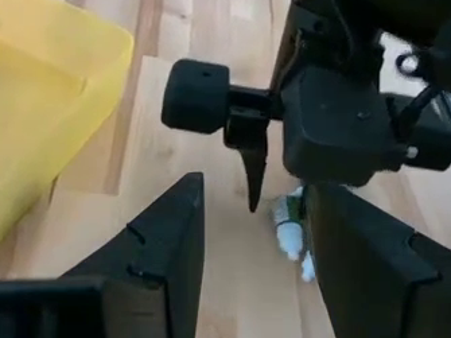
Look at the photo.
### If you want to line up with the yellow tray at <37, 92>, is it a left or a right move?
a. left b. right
a

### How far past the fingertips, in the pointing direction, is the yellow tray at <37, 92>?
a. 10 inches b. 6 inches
a

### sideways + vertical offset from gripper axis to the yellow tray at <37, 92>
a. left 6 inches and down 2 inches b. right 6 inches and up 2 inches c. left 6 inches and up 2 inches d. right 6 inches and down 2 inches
a

